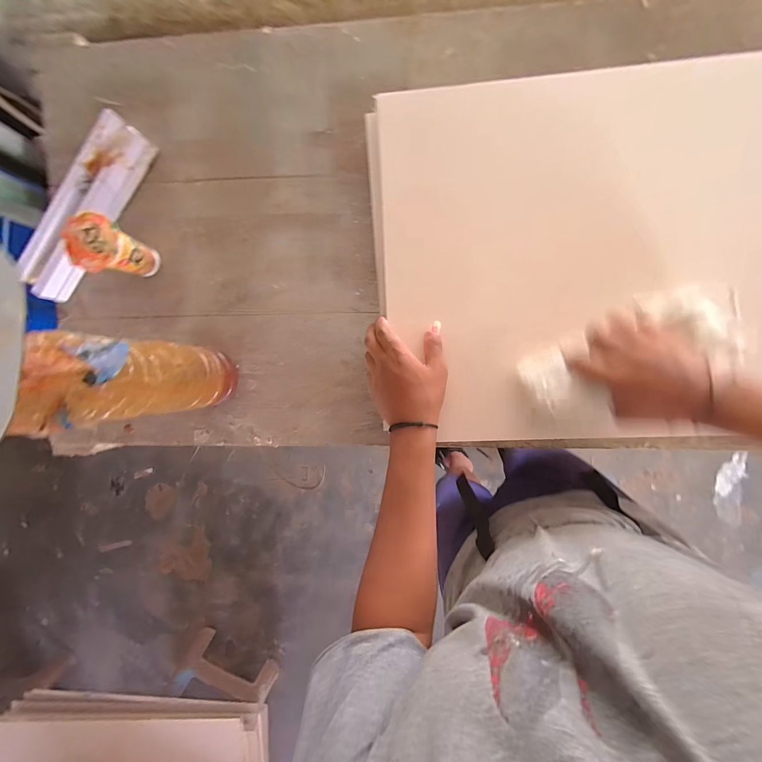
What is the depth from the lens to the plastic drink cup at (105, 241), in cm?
47.1
